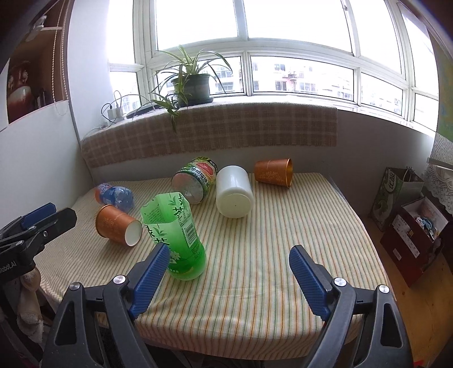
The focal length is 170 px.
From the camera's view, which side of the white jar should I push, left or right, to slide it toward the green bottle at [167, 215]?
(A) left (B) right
B
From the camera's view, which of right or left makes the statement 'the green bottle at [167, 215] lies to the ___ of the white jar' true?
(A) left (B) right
A
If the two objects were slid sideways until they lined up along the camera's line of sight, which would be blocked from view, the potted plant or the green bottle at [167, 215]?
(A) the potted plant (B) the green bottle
A
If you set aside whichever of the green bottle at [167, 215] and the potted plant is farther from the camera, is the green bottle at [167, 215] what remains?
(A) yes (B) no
A
